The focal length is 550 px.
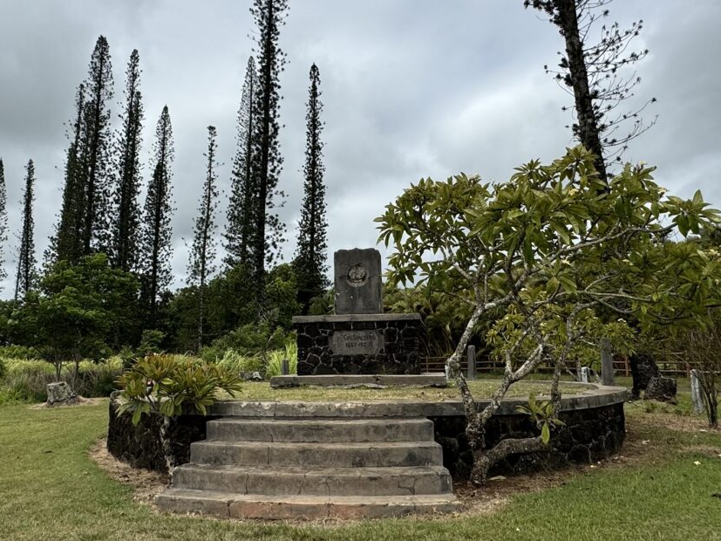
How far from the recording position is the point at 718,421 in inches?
295

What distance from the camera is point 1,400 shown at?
11.2m

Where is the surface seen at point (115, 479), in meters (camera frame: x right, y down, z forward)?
(-2.10, 1.79, 4.61)

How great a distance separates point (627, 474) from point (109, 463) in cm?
468

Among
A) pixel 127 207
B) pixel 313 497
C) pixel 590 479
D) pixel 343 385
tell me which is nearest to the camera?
pixel 313 497

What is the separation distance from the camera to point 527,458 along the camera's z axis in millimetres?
4569

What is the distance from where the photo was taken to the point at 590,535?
310 cm

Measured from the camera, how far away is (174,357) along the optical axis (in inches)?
198

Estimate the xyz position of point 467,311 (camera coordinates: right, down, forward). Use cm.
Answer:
(395, 154, 2053)

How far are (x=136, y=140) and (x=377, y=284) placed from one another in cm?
1879

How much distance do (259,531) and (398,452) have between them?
4.00ft

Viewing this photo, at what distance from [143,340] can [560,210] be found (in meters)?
14.7

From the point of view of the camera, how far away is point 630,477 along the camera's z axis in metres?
4.39

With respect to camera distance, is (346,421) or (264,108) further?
(264,108)

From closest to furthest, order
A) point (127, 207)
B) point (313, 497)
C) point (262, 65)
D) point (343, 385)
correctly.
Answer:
point (313, 497), point (343, 385), point (262, 65), point (127, 207)

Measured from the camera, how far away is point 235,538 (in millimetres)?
3094

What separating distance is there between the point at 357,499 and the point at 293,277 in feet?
66.1

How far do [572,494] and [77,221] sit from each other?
21576 mm

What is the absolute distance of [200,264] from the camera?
81.3 ft

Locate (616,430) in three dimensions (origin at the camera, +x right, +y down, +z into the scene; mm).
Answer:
(2568, 1608, 5645)

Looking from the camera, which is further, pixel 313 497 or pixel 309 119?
pixel 309 119

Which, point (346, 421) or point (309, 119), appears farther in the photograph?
point (309, 119)

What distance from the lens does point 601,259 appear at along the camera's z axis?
205 inches
